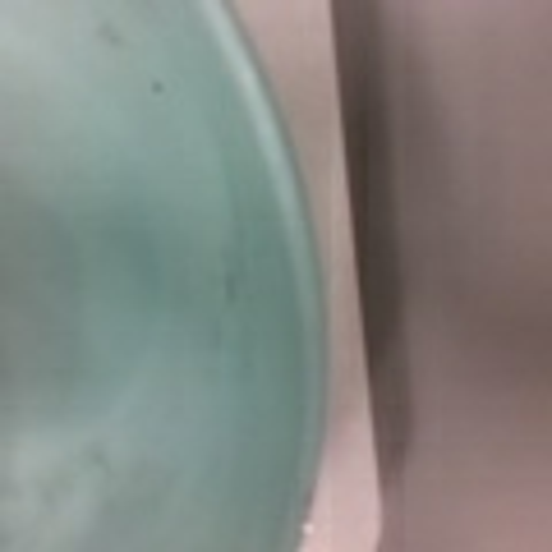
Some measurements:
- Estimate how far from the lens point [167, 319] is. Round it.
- I'd estimate 11 cm.
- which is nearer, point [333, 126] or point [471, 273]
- point [333, 126]
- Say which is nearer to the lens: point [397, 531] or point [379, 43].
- That would be point [379, 43].
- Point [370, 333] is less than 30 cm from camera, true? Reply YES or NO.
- YES
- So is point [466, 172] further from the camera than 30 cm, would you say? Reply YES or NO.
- NO
